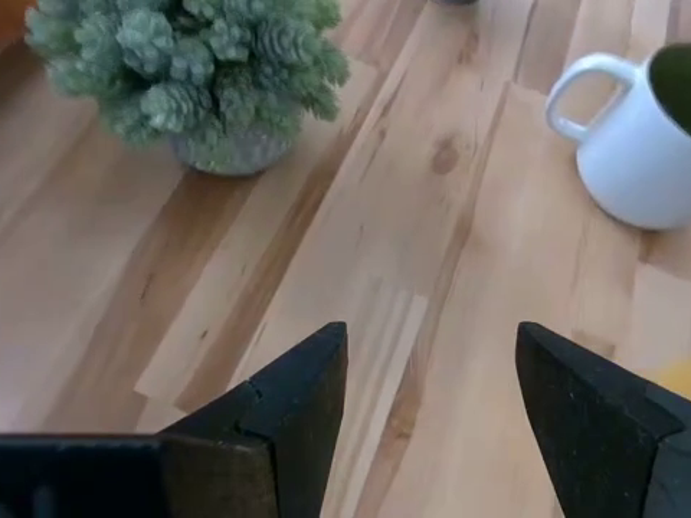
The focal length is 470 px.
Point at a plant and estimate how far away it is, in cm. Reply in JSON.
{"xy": [196, 69], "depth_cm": 20.0}
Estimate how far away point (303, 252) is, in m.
0.291
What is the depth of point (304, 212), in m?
0.303
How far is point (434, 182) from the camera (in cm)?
33.1
